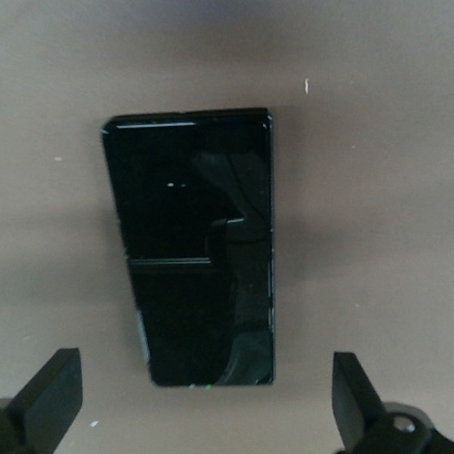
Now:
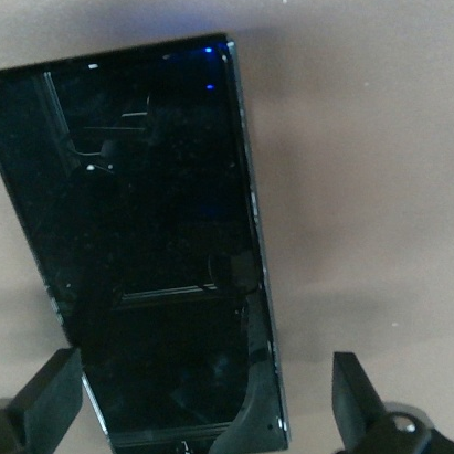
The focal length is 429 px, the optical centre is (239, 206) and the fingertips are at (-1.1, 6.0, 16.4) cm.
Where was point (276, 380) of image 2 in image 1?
[270, 339]
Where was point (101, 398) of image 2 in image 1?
[149, 335]
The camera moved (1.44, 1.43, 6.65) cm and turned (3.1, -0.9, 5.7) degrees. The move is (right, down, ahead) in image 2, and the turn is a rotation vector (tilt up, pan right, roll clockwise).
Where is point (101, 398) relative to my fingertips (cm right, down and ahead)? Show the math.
In image 1: (149, 335)
Lens distortion: small
With the camera's turn undone = (149, 335) rotated by (-3.1, 0.9, -5.7) degrees = (169, 368)
Shift in x = 169 − 101 = 68 px
Pixels from centre = 169 − 239 = -70 px
Depth = (focal length × move right − pixels from centre × move ahead) / shift = (429 × 1.44 − (-70) × 6.65) / 68 = (617.76 − (-465.5)) / 68 = 1083.26 / 68 = 15.9 cm
Right of the camera = (x − centre x) × depth / focal length = (101 − 239) × 15.9 / 429 = -5.1 cm
Down from the camera = (y − centre y) × depth / focal length = (398 − 206) × 15.9 / 429 = 7.1 cm
Offset = (right, down, depth) − fingertips = (-5.1, 7.1, 15.9) − (-1.1, 6.0, 16.4) = (-4.0, 1.1, -0.5) cm
Between the fingers? maybe
